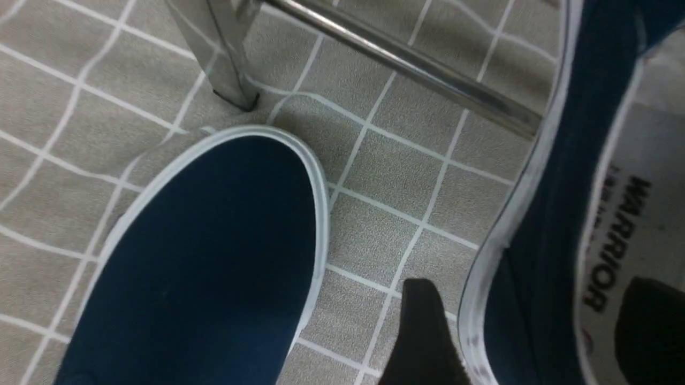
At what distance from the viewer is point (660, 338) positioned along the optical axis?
10.3 cm

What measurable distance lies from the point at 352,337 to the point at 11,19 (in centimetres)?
23.6

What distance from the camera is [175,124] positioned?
0.249 metres

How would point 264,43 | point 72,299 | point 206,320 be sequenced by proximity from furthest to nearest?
point 264,43, point 72,299, point 206,320

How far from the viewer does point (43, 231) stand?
23.0 centimetres

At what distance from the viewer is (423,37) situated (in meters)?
0.269

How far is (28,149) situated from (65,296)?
0.075 m

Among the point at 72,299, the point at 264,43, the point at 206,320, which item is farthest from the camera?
the point at 264,43

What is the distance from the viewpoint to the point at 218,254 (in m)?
0.192

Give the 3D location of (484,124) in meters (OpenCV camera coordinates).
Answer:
(0.078, -0.041, 0.270)

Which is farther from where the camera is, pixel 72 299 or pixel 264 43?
pixel 264 43

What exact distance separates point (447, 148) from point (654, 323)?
17.0 cm

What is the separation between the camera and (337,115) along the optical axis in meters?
0.257

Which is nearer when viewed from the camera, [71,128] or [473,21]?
[71,128]

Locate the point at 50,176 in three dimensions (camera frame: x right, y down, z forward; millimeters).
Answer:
(-144, -11, 237)

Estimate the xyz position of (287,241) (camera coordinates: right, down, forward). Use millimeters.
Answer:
(-25, 18, 204)

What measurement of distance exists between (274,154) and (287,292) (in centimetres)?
6.0

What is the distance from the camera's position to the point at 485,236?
0.853ft

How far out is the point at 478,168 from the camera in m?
0.265

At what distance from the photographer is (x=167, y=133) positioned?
0.812 feet

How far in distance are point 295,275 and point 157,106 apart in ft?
0.384

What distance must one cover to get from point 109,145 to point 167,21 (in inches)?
2.84
